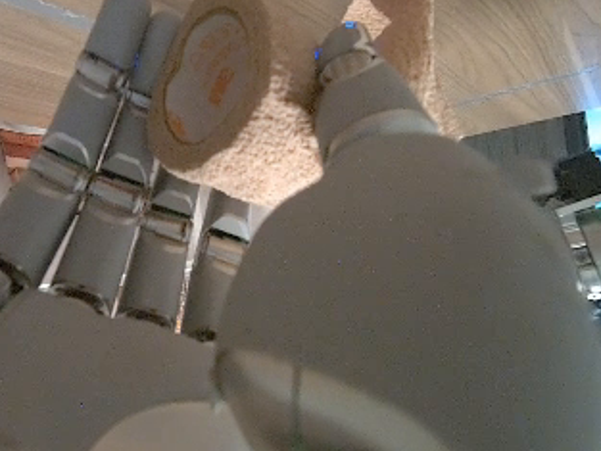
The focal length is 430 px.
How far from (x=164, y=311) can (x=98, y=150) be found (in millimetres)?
43

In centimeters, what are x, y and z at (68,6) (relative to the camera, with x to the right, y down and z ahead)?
(-16.8, -14.9, 27.7)

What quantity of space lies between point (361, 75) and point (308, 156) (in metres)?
0.020

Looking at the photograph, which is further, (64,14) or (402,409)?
(64,14)

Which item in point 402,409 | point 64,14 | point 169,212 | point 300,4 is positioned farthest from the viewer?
point 300,4

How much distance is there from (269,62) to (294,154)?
0.069ft

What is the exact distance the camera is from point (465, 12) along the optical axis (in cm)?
40.1

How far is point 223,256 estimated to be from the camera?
12.5 centimetres

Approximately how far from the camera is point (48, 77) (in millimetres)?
374

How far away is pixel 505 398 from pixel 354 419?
0.015m

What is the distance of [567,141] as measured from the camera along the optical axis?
184.5cm

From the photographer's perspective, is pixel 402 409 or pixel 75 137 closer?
pixel 402 409

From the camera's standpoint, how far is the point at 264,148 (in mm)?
101

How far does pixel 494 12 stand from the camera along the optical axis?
0.411 meters

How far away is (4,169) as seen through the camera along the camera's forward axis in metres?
0.460

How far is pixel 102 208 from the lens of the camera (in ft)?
0.326

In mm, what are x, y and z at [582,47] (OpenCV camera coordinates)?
(268, -166, 518)
